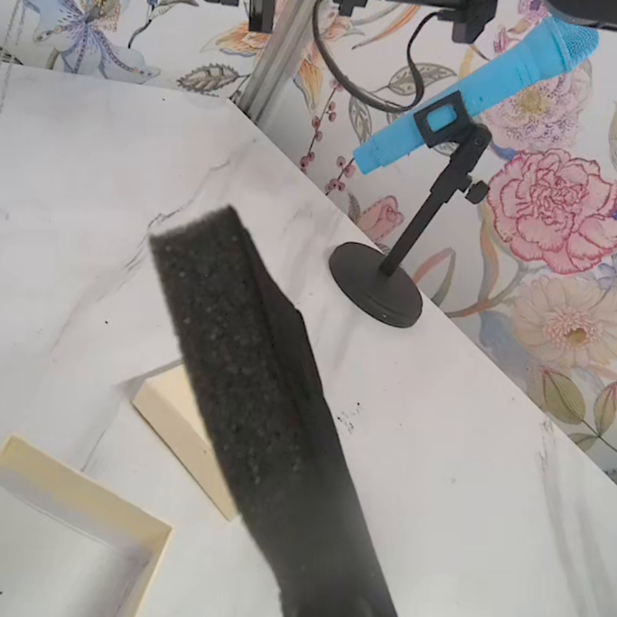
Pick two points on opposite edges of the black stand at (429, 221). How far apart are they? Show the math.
Physical size ≈ 16.6 cm
Endpoints: (358, 306), (474, 168)
Apparent size = √((474 − 358)² + (306 − 168)²) = 180 px
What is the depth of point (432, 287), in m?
0.79
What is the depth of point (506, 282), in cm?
74.1
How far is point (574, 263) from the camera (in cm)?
69.8
